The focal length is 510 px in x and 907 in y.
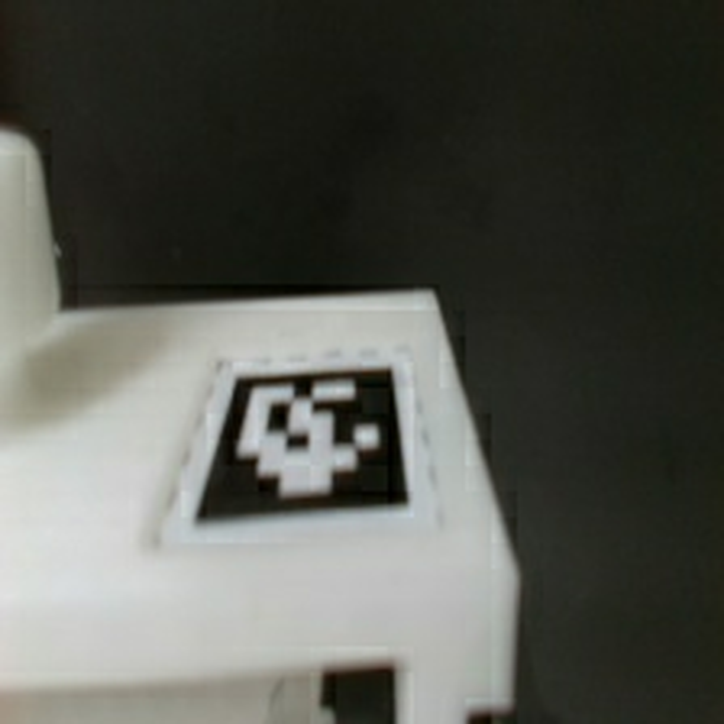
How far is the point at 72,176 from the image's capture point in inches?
4.81

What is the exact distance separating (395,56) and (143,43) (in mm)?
57

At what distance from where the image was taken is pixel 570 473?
14.2 centimetres

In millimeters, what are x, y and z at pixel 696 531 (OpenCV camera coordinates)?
(94, 28, 147)

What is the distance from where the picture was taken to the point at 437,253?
128 mm

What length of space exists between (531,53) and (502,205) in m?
0.02

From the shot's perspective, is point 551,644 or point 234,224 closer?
point 234,224

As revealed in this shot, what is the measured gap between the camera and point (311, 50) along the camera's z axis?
0.12 metres

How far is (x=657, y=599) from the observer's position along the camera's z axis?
0.15 meters

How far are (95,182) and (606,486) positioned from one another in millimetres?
140

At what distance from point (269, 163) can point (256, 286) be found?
0.02m

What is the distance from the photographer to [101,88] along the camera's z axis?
118 millimetres

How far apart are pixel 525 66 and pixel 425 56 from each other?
0.02 m

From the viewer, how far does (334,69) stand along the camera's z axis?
11.9 centimetres

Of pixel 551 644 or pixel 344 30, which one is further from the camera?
pixel 551 644

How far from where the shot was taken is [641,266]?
5.11 inches

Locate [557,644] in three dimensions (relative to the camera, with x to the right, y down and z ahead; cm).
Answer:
(5.7, 4.9, 15.3)

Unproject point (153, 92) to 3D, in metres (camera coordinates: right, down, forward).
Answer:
(-0.049, -0.034, 0.119)

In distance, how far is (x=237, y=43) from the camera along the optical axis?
117 millimetres

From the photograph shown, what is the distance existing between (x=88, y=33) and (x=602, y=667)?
0.17 metres

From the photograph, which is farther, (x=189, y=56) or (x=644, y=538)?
(x=644, y=538)
